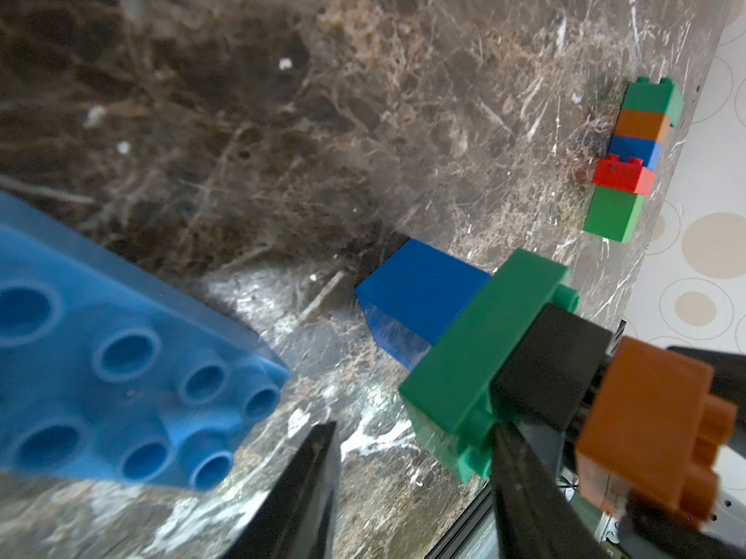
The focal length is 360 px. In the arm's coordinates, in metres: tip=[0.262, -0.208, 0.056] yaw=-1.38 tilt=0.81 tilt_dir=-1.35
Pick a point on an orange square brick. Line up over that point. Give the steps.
Orange square brick: pixel (641, 125)
Where the gripper would land: (314, 353)
Offset right in the picture ≈ 0.286 m
Offset up in the picture ≈ 0.042 m
Picture right, in the arm's axes = (cos(yaw), sin(yaw)) = (cos(-1.38), sin(-1.38)) = (0.190, -0.982)
Picture up, in the arm's axes = (-sin(yaw), cos(yaw)) = (0.982, 0.190)
Move = offset right × picture right + offset up × picture up = 0.286 × (0.190, -0.982) + 0.042 × (0.982, 0.190) = (0.096, -0.273) m
New position = tip + move = (0.262, -0.208) + (0.096, -0.273) = (0.358, -0.481) m
Length of the move = √(0.096² + (-0.273)²) = 0.289 m
Lined up to begin with (within 0.02 m)? 0.289 ≥ 0.02, so no
